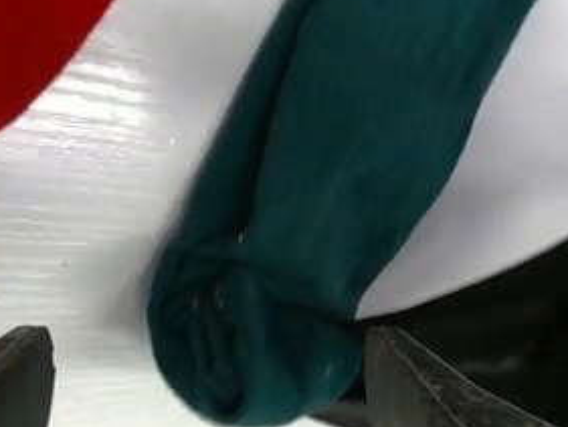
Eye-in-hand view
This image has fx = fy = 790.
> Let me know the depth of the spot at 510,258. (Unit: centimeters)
It's 33.0 centimeters away.
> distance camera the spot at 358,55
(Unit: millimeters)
About 215 millimeters from the camera.
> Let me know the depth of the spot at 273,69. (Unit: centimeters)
Somewhere near 20.9 centimeters.
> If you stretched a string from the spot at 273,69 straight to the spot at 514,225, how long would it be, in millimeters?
About 151 millimeters.
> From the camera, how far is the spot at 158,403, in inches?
I'd say 9.6 inches.
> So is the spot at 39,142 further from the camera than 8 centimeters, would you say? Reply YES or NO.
YES.
